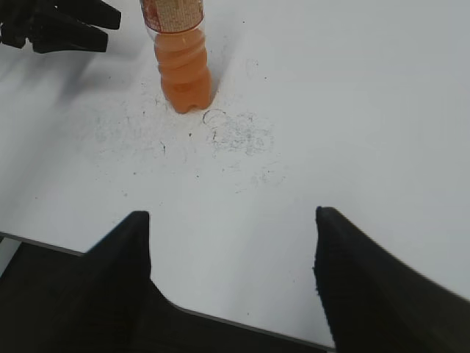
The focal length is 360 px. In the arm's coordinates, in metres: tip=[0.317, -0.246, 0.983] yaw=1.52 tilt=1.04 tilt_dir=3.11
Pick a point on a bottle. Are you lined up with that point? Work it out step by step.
Bottle: at (173, 21)
Where the gripper would land if it went straight down: (240, 343)
Offset right in the image ≈ -0.050 m
Offset up in the image ≈ 0.240 m
Image right, in the arm's axes = (cos(yaw), sin(yaw)) = (cos(1.52), sin(1.52)) = (0.051, 0.999)
Image up, in the arm's axes = (-sin(yaw), cos(yaw)) = (-0.999, 0.051)
Move = offset right * image right + offset up * image up = -0.050 * (0.051, 0.999) + 0.240 * (-0.999, 0.051) = (-0.242, -0.038) m
New position = tip + move = (0.317, -0.246) + (-0.242, -0.038) = (0.075, -0.284) m
Distance to move = sqrt((-0.242)^2 + (-0.038)^2) = 0.245 m
Lined up (within 0.02 m)? 0.245 >= 0.02, so no
